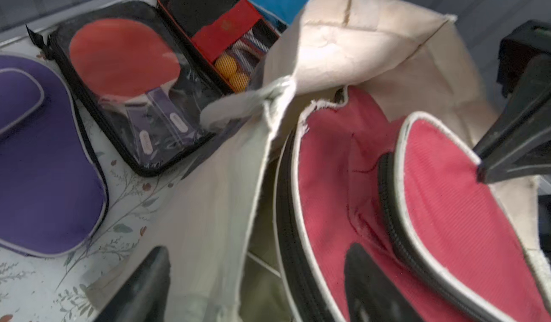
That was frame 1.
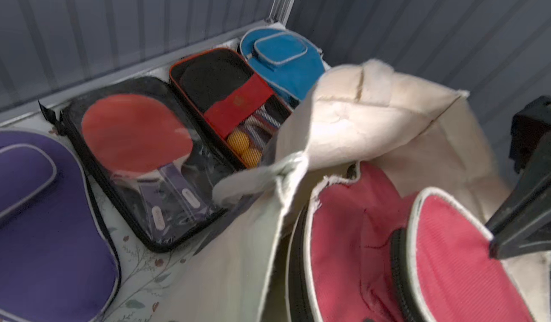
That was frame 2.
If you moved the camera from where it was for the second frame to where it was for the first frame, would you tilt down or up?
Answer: down
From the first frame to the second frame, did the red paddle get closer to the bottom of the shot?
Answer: yes
